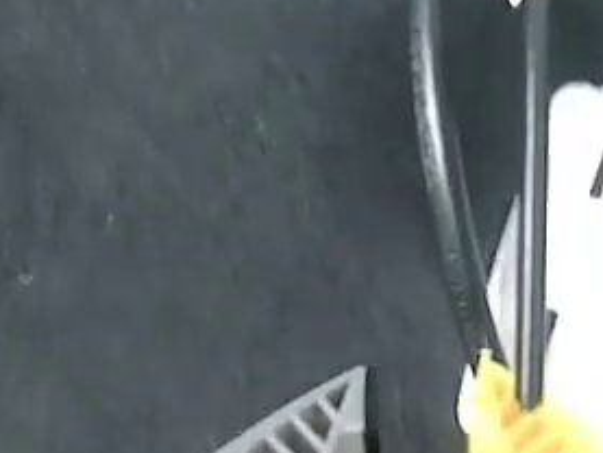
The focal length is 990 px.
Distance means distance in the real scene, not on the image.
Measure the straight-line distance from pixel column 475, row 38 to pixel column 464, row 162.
0.018m
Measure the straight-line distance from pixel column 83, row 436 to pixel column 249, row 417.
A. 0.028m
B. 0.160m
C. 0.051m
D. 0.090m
A
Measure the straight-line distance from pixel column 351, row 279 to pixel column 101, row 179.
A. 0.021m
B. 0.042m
B
